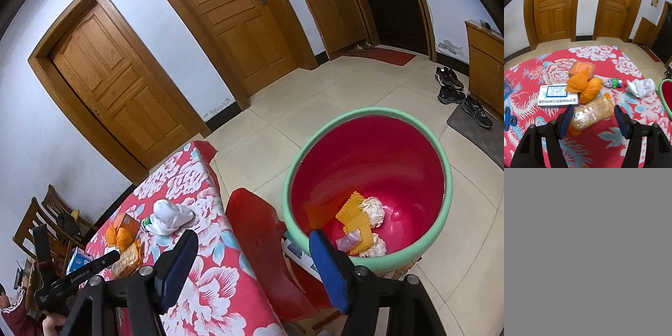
distance from camera to the white flat box near (554, 95)?
A. 15.3 centimeters B. 30.4 centimeters
Answer: A
Tell which is farther away: the surface at (582, 146) or the white crumpled cloth near (640, 86).
A. the surface at (582, 146) B. the white crumpled cloth near (640, 86)
Answer: B
What distance separates the tabletop near (598, 139) from the camera?
A. 3.4 centimeters B. 23.7 centimeters C. 12.4 centimeters D. 6.5 centimeters
Answer: C
For this image, determine the depth of the surface at (610, 19).
A. 132.9 centimeters B. 281.8 centimeters
Answer: A
